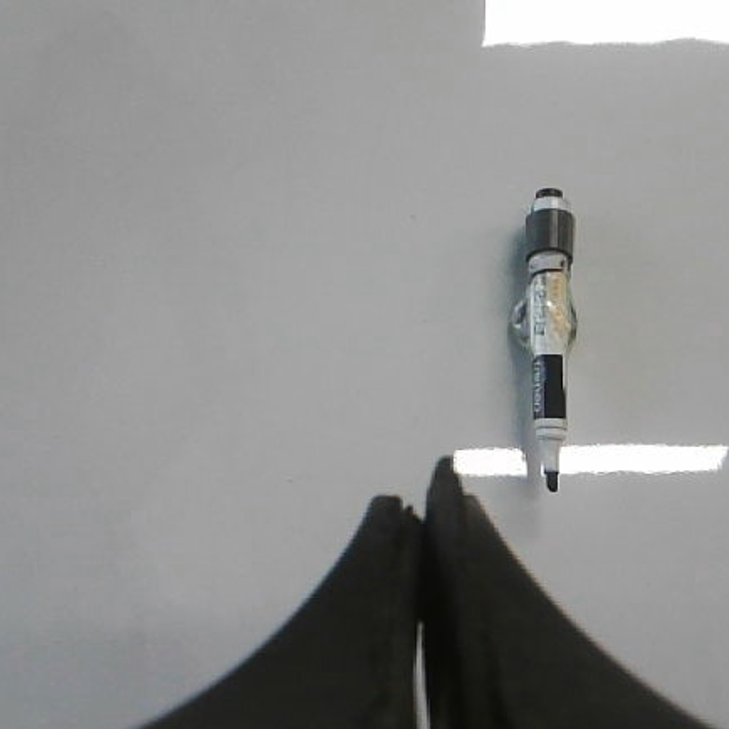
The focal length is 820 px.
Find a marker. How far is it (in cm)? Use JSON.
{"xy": [545, 318], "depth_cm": 36.5}
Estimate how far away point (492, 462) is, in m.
0.376
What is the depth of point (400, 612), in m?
0.089
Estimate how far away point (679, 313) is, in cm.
39.1
